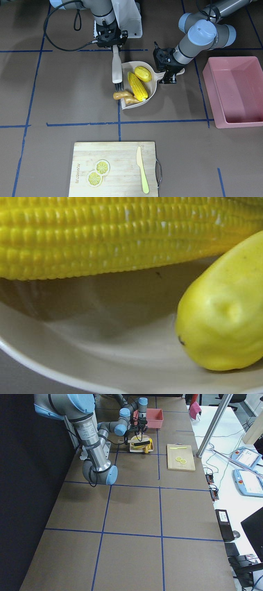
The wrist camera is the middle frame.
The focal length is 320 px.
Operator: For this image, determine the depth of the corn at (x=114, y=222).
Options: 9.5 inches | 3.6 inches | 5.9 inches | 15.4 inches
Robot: 5.9 inches
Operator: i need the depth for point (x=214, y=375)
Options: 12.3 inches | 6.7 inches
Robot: 6.7 inches
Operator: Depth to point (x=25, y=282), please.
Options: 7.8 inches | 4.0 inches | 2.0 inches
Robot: 7.8 inches
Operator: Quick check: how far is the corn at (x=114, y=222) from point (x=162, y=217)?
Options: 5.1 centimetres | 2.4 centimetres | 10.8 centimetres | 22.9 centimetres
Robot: 2.4 centimetres
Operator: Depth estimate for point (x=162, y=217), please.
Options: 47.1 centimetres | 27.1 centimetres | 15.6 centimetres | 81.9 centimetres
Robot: 15.6 centimetres
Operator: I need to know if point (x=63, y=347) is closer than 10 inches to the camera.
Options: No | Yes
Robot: Yes
